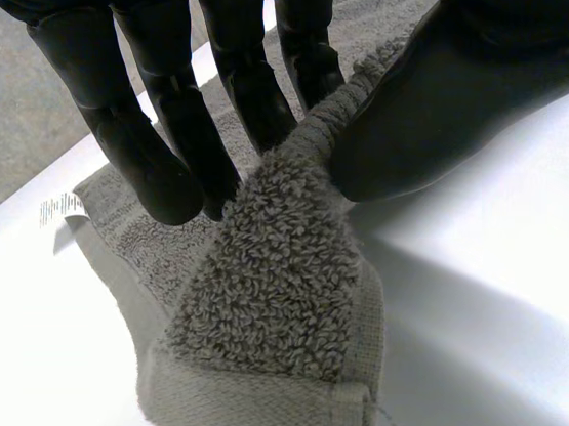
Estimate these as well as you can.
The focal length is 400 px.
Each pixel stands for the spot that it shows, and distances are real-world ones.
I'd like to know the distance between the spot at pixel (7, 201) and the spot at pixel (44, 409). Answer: 0.447 m
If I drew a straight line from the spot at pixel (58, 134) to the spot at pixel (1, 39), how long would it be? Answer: 0.135 m
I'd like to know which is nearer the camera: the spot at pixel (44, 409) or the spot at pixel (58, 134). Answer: The spot at pixel (44, 409)
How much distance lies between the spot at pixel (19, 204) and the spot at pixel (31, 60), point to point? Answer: 0.201 m
